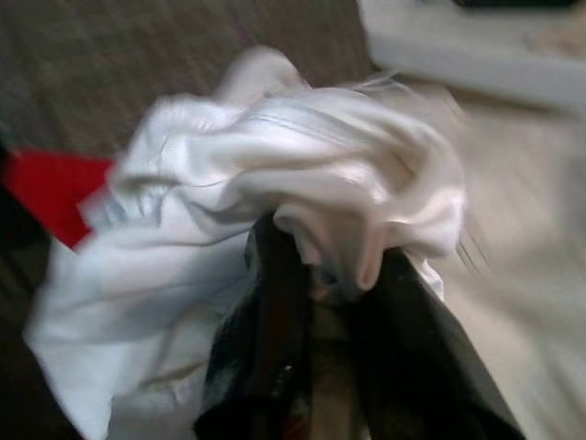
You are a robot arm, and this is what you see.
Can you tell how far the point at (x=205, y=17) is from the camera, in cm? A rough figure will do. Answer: 31 cm
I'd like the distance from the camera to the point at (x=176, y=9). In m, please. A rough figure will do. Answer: 0.29 m
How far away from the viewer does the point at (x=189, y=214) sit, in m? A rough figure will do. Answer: 0.11 m
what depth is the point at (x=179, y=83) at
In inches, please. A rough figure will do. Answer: 12 in
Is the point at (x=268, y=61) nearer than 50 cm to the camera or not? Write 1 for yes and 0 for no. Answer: 1
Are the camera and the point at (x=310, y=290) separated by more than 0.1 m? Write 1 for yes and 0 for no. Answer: 0
